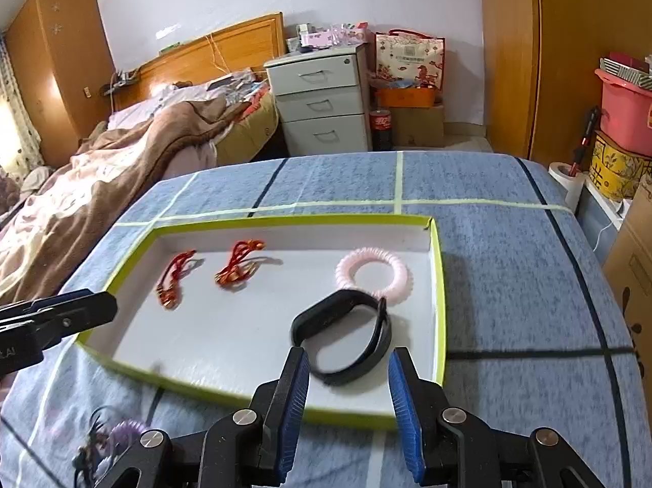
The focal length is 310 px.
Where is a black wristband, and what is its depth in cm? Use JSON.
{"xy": [332, 307], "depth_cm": 19.7}
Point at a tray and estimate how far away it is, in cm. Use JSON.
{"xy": [225, 342], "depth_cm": 20.8}
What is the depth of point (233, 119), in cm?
106.0
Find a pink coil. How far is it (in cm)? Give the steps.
Pixel: (394, 292)
Opposite edges: (339, 262), (407, 282)
Span in the image = √((407 - 339)² + (282 - 262)²) = 71 px
True span ≈ 5.3 cm
Depth = focal length × true span / span in the image = 310 × 5.3 / 71 = 23.1 cm
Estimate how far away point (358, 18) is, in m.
1.203
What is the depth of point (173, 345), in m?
0.212
